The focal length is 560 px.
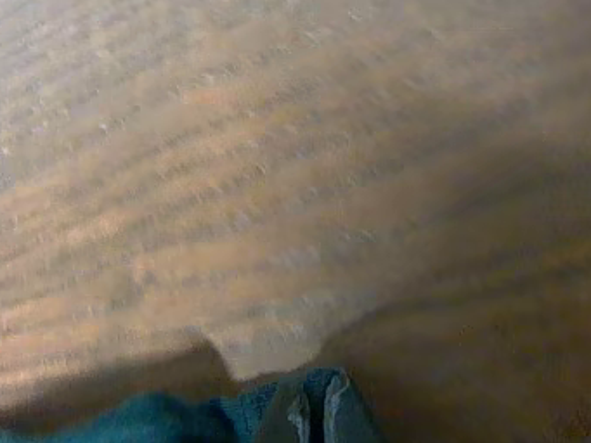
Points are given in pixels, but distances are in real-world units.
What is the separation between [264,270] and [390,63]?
4.6 centimetres

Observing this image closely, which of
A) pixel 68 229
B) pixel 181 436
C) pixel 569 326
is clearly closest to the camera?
pixel 569 326

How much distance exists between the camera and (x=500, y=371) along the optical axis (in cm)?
8.8

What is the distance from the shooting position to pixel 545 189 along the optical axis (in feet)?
0.293

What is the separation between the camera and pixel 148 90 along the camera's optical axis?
128 millimetres

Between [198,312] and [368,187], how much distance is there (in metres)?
0.042

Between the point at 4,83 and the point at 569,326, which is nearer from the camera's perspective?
the point at 569,326

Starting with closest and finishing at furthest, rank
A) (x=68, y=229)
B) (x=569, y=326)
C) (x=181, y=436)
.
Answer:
(x=569, y=326)
(x=181, y=436)
(x=68, y=229)

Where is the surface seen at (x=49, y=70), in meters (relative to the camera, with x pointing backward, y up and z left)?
(-0.142, 0.038, 0.061)

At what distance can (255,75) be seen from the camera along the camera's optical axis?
0.116m

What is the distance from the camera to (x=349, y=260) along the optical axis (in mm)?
102

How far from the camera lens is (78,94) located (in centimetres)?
13.7

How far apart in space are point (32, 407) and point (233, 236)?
0.062 metres

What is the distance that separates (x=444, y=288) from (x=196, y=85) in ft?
0.223

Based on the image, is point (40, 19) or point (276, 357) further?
point (40, 19)

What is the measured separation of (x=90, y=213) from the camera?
0.423ft

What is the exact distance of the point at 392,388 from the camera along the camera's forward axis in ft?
0.311

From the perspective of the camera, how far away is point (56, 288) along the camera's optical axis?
0.426ft

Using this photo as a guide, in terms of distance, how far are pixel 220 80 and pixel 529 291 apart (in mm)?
74

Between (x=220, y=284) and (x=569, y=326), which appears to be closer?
(x=569, y=326)

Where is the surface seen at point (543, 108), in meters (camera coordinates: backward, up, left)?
(-0.092, 0.019, -0.041)

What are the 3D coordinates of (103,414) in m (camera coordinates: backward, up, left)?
(-0.119, -0.040, 0.040)

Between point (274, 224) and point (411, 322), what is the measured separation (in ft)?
0.106
